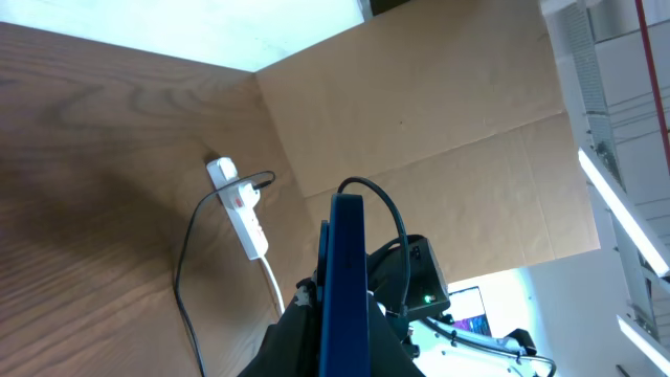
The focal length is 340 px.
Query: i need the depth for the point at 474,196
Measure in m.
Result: 0.952 m.
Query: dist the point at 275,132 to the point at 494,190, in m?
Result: 0.653 m.
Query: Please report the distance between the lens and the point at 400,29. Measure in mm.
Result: 892 mm.
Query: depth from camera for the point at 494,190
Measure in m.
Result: 0.936 m.
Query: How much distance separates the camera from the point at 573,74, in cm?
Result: 306.2 cm.
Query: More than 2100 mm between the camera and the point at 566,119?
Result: No.
